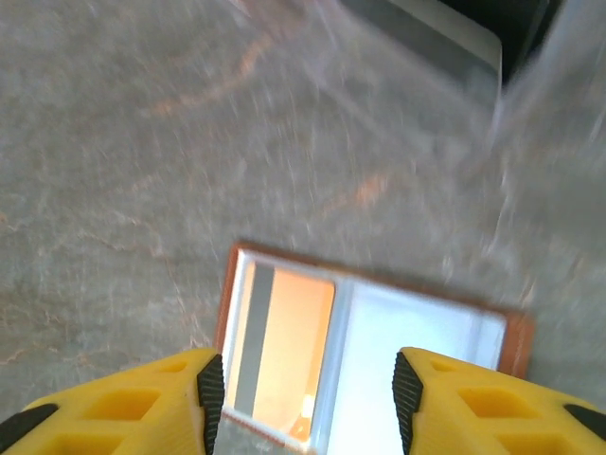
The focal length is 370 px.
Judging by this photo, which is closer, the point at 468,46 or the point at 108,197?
the point at 468,46

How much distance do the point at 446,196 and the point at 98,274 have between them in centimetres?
26.5

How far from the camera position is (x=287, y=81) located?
0.213m

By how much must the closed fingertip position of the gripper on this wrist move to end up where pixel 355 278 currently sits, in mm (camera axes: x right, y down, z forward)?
(25, -8, 97)

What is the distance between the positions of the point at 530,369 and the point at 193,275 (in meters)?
0.193

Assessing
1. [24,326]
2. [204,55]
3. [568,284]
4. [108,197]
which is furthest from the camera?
[24,326]

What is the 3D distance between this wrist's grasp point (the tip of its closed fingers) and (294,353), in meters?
0.107

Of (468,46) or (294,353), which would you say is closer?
(468,46)

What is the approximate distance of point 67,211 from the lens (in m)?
0.313

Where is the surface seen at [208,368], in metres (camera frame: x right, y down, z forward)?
(-0.022, 0.032, 0.082)

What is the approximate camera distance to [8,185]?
0.361 m

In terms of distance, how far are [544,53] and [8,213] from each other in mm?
448

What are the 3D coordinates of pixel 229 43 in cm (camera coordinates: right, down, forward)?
(-4.9, -11.5, 23.4)

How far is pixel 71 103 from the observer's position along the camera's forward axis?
31.4cm

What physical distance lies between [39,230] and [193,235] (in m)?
0.190

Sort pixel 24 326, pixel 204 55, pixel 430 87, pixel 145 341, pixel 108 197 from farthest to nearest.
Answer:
pixel 24 326, pixel 108 197, pixel 145 341, pixel 204 55, pixel 430 87

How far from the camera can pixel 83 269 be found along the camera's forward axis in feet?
0.984

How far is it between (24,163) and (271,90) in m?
0.280

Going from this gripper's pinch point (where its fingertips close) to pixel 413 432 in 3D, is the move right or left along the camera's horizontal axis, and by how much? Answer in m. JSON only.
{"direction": "right", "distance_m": 0.022}

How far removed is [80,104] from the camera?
30.8 cm

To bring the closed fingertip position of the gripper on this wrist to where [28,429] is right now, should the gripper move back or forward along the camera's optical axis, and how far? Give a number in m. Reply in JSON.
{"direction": "back", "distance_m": 0.036}

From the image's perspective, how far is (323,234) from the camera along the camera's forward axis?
0.658ft

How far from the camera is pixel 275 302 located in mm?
202

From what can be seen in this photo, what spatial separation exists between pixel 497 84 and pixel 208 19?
0.185 metres

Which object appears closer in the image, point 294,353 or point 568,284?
point 568,284

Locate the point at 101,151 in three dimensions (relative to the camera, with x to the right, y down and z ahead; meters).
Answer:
(-0.163, -0.058, 0.292)

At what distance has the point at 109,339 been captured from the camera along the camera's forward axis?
283 millimetres
